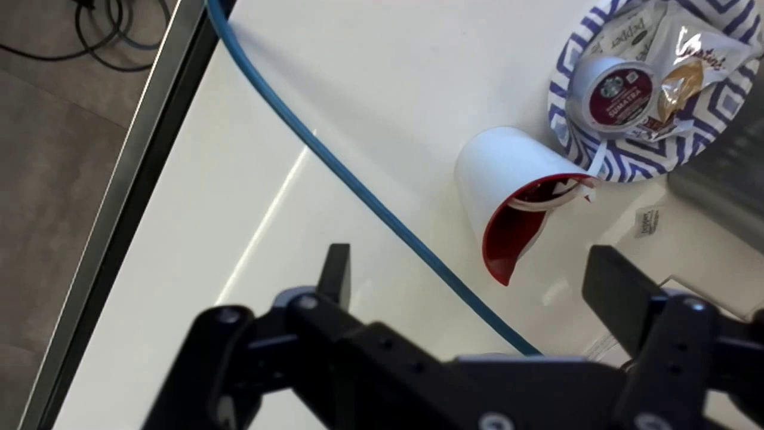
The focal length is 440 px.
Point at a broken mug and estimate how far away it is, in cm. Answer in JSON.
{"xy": [499, 161], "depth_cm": 29.2}
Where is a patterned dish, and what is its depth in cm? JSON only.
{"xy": [713, 120], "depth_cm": 31.6}
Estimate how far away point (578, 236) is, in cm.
41.6
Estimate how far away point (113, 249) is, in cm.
37.2
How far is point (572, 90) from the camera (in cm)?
30.5
